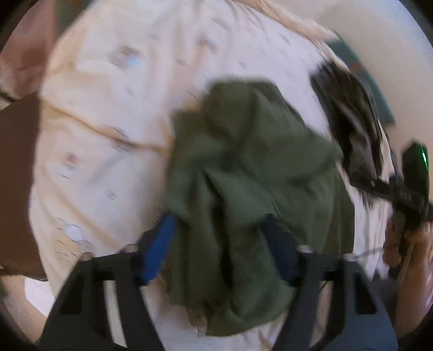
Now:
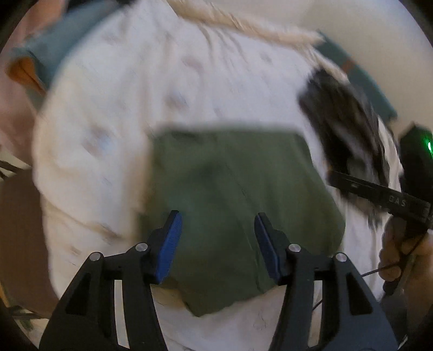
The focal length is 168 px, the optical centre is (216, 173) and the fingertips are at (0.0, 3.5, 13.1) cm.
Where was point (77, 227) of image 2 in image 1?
[84, 133]
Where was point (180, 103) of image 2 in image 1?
[211, 45]
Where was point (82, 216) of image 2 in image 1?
[94, 118]
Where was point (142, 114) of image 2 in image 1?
[174, 46]
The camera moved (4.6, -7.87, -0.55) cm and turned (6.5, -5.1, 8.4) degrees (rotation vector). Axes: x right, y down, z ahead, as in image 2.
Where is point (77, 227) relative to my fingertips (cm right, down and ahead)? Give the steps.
In image 1: (84, 133)
Lens distortion: too large to triangulate
Estimated depth ≈ 14.7 cm
Right of the camera ≈ -17.5 cm
Down from the camera ≈ 6.8 cm
From the fingertips = (right, down, depth) - fingertips = (-17.5, 6.8, 14.7) - (0.0, 3.5, 13.1) = (-17.5, 3.3, 1.6) cm
Between the fingers? no
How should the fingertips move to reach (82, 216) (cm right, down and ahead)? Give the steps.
In image 1: (94, 118)
Lens distortion: too large to triangulate
Estimated depth ≈ 15.7 cm
Right of the camera ≈ -17.1 cm
Down from the camera ≈ 5.5 cm
From the fingertips = (right, down, depth) - fingertips = (-17.1, 5.5, 15.7) - (0.0, 3.5, 13.1) = (-17.1, 2.0, 2.6) cm
Between the fingers? no
